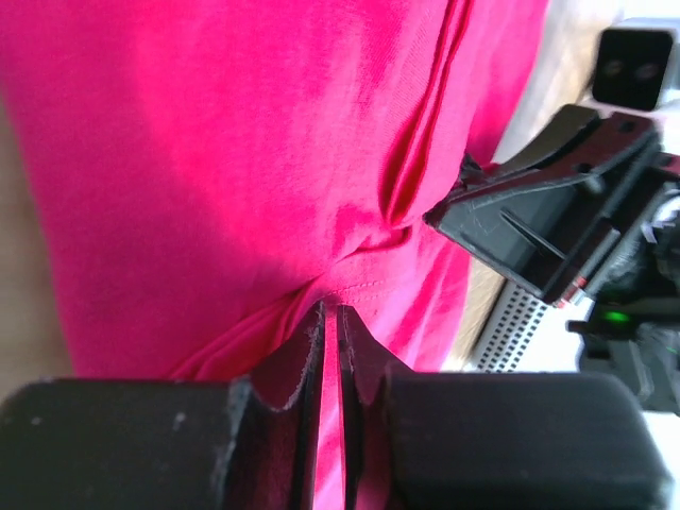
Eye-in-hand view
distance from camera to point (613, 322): 11.2 in
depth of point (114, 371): 4.1 in
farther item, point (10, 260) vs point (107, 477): point (10, 260)
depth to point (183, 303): 4.5 in
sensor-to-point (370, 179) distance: 6.2 in
